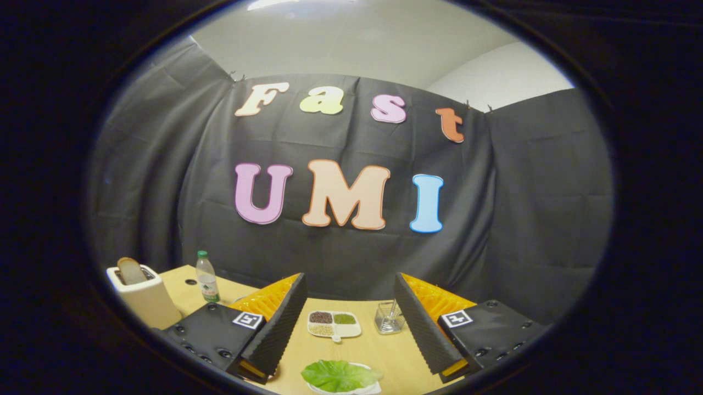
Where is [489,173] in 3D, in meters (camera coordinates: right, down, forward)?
(0.843, -0.230, 0.902)

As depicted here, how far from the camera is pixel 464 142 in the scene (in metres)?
0.948

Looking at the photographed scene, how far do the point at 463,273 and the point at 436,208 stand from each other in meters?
0.453

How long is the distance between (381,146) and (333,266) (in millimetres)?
710

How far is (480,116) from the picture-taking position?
39.97 inches

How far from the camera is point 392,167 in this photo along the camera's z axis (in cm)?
85.4

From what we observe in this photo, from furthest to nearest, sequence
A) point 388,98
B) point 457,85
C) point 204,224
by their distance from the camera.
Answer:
1. point 457,85
2. point 388,98
3. point 204,224

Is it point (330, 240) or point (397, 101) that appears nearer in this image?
point (330, 240)

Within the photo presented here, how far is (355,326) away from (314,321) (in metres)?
0.133

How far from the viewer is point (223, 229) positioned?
713 mm

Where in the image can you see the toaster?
(144, 299)

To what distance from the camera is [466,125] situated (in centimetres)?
97.7

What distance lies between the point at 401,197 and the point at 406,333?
673 mm

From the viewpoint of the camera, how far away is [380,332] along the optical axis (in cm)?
41.9

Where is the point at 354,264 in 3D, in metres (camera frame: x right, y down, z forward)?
(-0.010, 0.315, 0.789)

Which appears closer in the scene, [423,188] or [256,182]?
[256,182]

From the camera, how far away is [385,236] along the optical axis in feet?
2.671

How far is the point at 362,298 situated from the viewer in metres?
0.775

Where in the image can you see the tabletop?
[384,351]
